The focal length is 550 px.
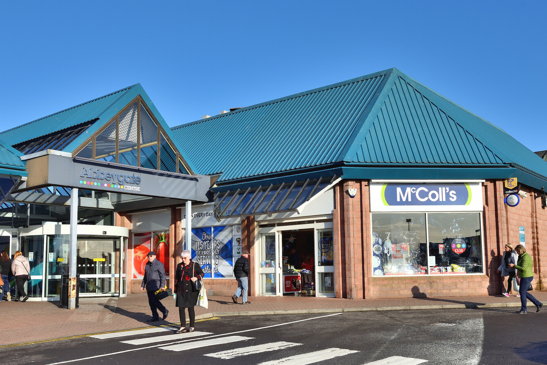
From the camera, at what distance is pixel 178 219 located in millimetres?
23654

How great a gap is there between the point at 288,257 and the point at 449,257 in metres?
6.00

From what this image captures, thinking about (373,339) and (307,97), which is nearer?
(373,339)

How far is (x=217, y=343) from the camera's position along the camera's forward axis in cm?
1044

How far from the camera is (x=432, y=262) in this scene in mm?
19154

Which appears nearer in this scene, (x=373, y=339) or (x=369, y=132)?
(x=373, y=339)

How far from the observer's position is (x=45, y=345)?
35.8 ft

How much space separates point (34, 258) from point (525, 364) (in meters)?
17.0

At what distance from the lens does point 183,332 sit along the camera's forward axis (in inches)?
480

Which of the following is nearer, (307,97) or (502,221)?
(502,221)

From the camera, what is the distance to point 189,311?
1224 centimetres

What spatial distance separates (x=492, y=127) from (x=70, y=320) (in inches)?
1040

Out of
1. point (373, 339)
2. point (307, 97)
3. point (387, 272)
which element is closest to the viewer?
point (373, 339)

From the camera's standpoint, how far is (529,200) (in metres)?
22.0

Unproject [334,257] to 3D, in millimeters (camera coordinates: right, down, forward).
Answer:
(2178, 2665, 19231)

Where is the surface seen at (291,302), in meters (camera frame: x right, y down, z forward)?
(0.61, 4.02, 18.08)

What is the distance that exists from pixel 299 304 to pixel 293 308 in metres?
1.24

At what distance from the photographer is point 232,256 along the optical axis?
21890mm

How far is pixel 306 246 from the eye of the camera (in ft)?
70.0

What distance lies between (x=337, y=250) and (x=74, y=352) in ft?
36.1

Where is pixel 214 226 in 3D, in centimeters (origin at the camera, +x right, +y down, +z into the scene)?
(-240, 180, 2257)

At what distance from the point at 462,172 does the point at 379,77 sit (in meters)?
6.83

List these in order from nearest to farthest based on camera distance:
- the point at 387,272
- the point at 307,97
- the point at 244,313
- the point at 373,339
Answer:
the point at 373,339, the point at 244,313, the point at 387,272, the point at 307,97
